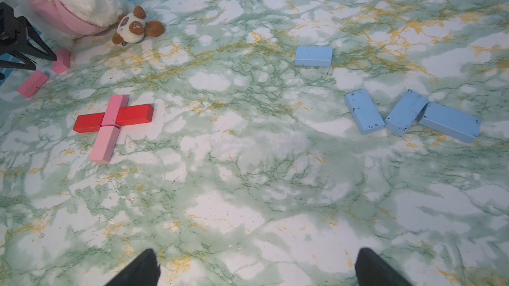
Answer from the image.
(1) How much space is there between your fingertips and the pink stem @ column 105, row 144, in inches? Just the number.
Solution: 14.3
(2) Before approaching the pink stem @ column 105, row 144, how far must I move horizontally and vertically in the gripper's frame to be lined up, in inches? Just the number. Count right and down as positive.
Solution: (-10.0, 2.8)
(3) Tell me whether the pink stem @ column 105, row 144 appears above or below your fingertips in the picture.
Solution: above
